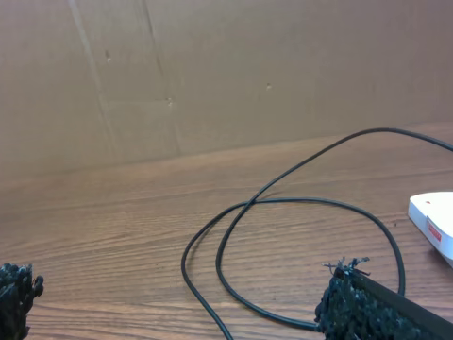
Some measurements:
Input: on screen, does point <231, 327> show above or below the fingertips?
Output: In the picture, point <231, 327> is below the fingertips.
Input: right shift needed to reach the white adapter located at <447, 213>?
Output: yep
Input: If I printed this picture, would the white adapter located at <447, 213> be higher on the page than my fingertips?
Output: Yep.
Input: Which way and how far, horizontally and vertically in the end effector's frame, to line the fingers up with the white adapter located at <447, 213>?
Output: It's 25.4cm to the right and 8.9cm down in the gripper's frame.
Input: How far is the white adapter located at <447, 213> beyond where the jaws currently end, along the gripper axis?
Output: 17.7cm or so.
